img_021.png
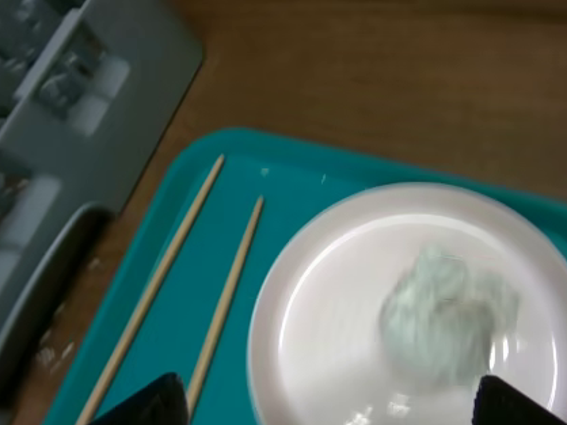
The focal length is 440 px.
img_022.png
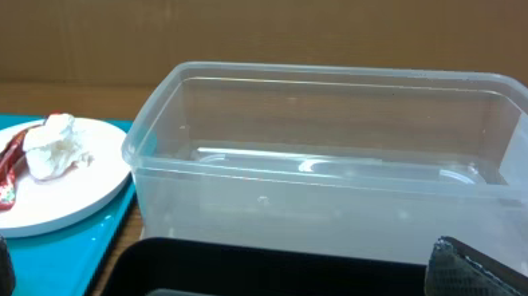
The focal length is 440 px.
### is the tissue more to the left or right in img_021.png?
Right.

